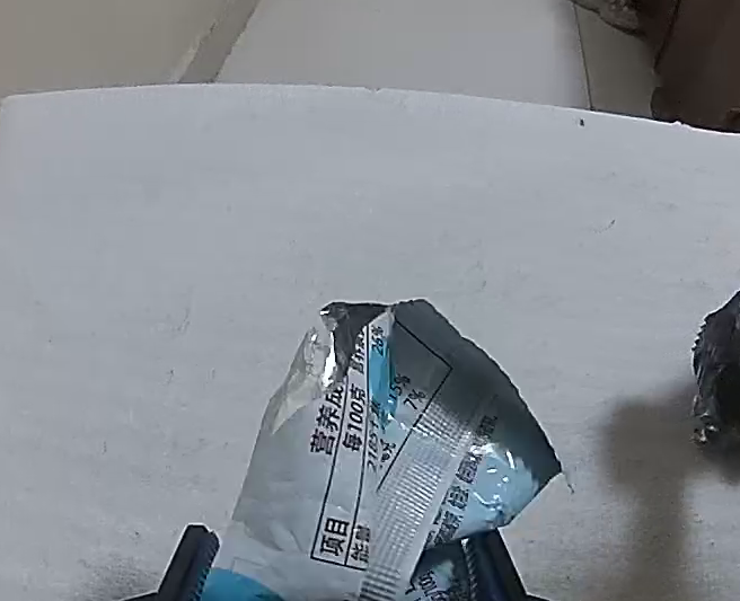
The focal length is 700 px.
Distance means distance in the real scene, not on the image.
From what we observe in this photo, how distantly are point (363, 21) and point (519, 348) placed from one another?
3.438 ft

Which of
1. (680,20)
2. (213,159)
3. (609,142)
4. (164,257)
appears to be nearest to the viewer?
(164,257)

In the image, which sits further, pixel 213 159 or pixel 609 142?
pixel 609 142

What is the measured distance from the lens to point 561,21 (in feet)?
4.10

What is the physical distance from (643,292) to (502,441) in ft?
0.53

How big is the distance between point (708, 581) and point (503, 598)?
5.35 inches

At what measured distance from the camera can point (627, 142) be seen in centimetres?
30.0

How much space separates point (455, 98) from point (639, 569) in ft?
0.68

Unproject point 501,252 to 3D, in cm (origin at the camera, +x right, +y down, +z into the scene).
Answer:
(4.7, -1.8, 24.8)

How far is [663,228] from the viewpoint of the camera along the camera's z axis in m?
0.27

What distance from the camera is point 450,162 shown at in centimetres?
27.2

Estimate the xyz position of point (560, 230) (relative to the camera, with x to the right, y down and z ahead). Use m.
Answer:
(0.073, -0.028, 0.259)

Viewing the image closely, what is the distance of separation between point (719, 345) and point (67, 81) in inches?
22.39

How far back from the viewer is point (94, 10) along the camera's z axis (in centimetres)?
58.2

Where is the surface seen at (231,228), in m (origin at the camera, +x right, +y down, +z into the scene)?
(-0.048, -0.025, 0.238)

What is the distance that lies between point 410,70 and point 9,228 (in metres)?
0.94

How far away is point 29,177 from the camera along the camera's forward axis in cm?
24.1

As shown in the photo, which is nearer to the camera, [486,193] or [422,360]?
[422,360]

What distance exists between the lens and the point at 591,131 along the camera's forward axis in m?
0.30

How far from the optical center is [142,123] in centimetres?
26.4

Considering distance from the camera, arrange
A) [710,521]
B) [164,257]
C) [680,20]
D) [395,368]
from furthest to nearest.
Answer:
[680,20] → [164,257] → [710,521] → [395,368]

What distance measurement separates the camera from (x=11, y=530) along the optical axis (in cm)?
16.7

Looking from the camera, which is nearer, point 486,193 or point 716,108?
point 486,193
